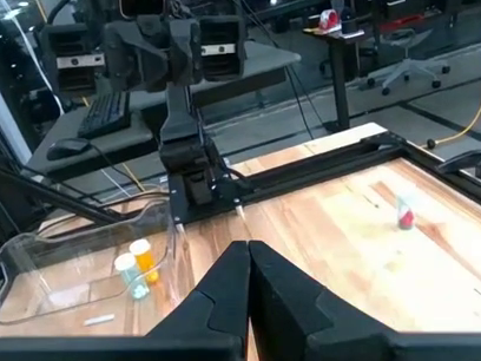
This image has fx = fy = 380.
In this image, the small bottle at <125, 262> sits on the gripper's left.
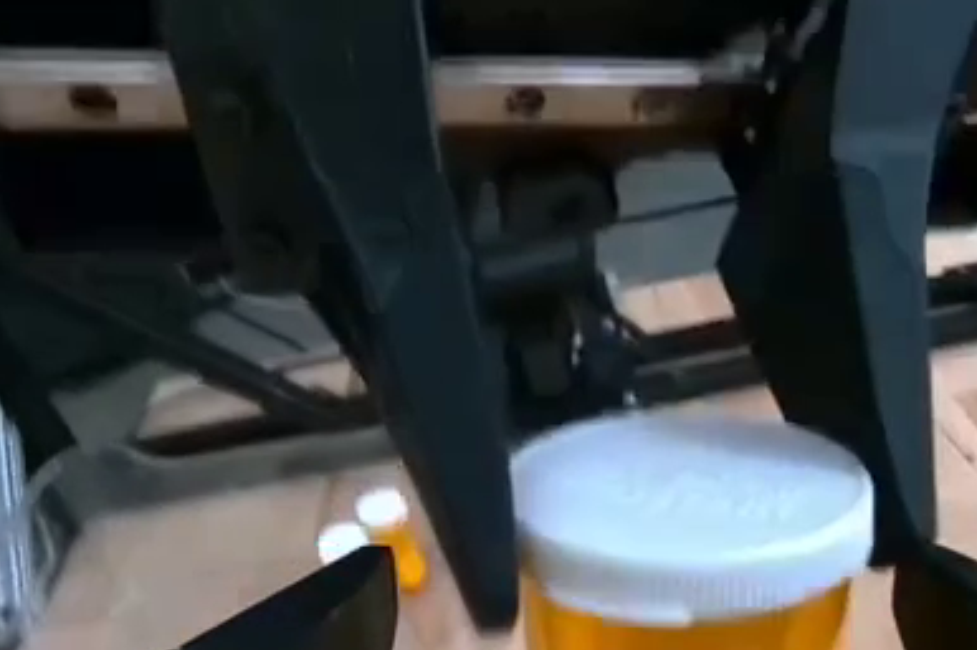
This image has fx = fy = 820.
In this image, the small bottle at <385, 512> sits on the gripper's left.
